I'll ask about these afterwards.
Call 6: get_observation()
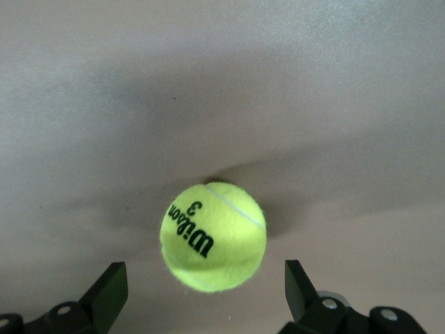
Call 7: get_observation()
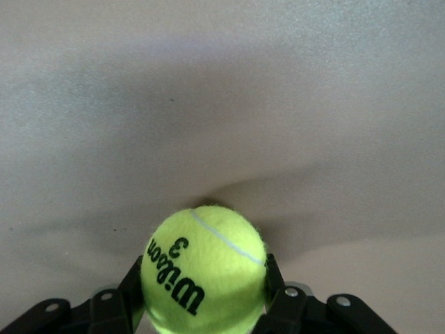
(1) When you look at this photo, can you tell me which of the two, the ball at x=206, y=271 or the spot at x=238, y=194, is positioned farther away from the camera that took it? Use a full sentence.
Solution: Of the ball at x=206, y=271 and the spot at x=238, y=194, the more distant from the viewpoint is the spot at x=238, y=194.
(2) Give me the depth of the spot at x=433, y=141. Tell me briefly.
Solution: The depth of the spot at x=433, y=141 is 141 mm.
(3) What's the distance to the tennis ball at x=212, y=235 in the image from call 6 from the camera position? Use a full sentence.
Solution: The distance between the lens and the tennis ball at x=212, y=235 in the image from call 6 is 148 mm.
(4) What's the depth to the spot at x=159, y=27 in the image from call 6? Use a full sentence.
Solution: The estimated depth of the spot at x=159, y=27 in the image from call 6 from the camera is 160 mm.
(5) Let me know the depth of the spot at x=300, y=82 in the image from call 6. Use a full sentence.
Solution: Looking through the camera, the spot at x=300, y=82 in the image from call 6 is about 168 mm away.
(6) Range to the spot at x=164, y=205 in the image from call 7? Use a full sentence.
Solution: The picture puts the spot at x=164, y=205 in the image from call 7 at a depth of 163 mm.
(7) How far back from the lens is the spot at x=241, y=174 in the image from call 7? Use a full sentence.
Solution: Along the camera's viewing axis, the spot at x=241, y=174 in the image from call 7 is 153 mm out.
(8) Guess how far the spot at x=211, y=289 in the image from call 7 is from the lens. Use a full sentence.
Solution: The range from the camera to the spot at x=211, y=289 in the image from call 7 is 113 mm.
